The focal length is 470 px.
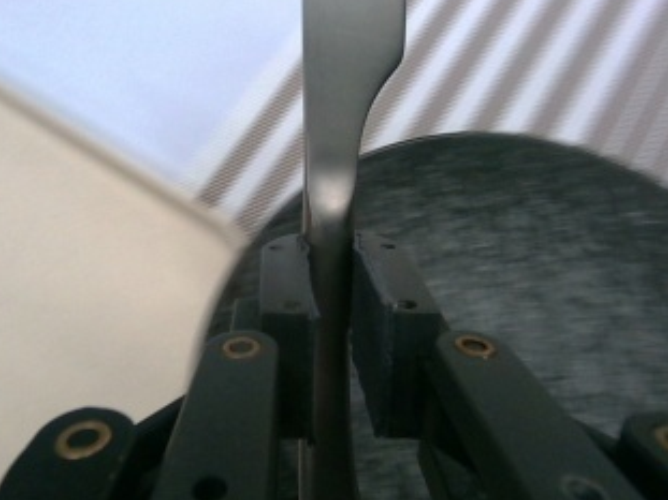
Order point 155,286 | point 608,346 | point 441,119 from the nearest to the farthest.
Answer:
point 608,346 < point 155,286 < point 441,119

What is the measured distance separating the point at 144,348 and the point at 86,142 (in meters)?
0.112

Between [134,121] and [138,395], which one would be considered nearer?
[138,395]

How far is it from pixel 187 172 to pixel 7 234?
96mm

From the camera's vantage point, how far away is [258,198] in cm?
21.7

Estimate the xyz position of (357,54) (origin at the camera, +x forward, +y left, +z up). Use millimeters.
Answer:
(100, -5, 42)

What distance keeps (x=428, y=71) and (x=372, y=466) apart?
7.07 inches

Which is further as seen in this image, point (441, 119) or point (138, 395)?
point (441, 119)

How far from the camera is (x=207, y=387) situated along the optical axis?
58 mm

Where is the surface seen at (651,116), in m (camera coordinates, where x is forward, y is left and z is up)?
(0.218, -0.138, 0.058)

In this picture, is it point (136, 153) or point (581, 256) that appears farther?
point (136, 153)

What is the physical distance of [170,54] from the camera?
24.6 cm

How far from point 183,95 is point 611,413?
23.2 cm

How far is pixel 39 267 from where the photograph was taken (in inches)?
8.30

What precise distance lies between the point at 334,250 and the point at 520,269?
11.2 cm

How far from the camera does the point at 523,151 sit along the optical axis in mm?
191

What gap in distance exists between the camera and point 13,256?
0.213 meters

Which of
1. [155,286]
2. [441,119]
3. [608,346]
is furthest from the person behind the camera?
[441,119]

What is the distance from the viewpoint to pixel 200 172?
22.3cm

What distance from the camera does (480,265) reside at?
0.188m

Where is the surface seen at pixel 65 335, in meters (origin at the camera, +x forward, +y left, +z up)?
(0.200, 0.122, -0.039)

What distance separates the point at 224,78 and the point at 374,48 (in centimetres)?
16.1

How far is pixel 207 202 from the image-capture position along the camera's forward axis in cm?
21.8
